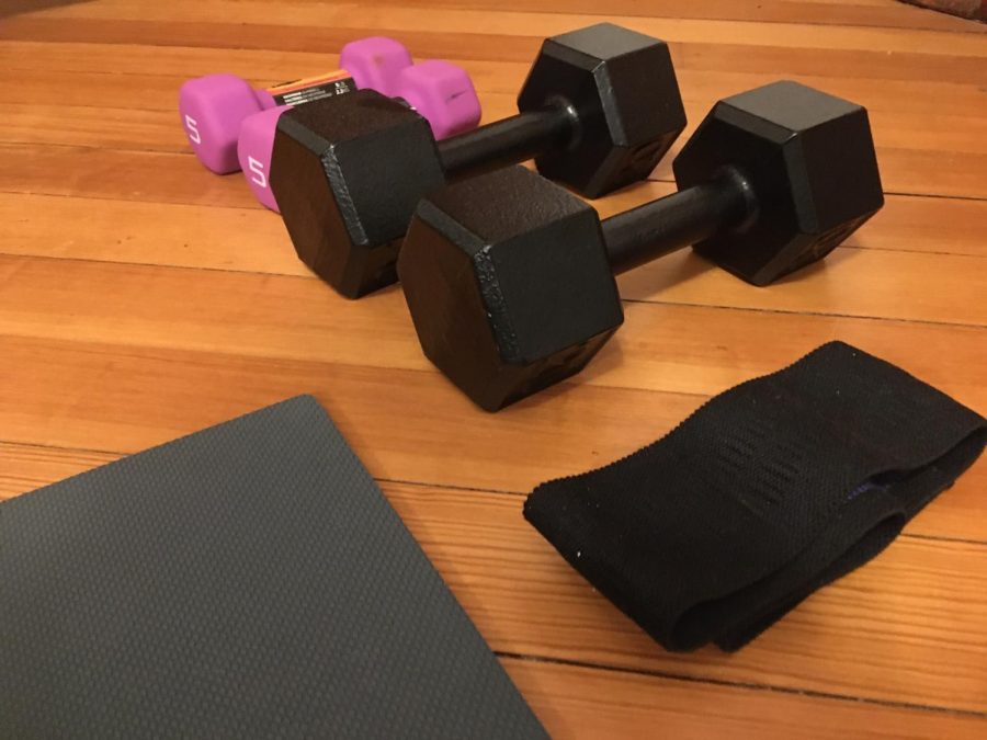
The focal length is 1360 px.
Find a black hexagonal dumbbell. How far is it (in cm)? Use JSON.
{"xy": [566, 260], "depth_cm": 65.1}
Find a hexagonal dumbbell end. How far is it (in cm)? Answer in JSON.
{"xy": [508, 285], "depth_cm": 63.5}
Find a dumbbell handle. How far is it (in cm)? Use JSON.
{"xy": [678, 220], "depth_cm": 73.1}
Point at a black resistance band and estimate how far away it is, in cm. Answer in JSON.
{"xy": [761, 497], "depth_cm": 61.7}
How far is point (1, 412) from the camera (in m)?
0.696
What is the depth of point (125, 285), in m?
0.780
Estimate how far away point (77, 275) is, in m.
0.788
